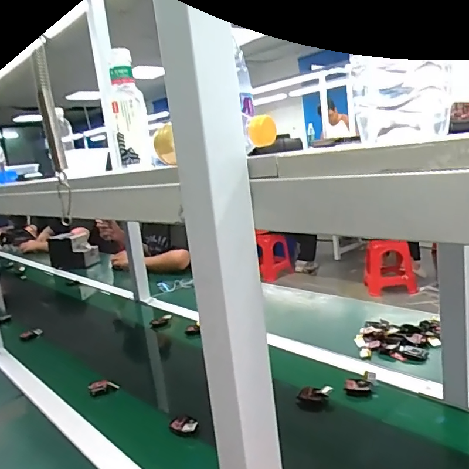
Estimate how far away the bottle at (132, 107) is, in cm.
76.9
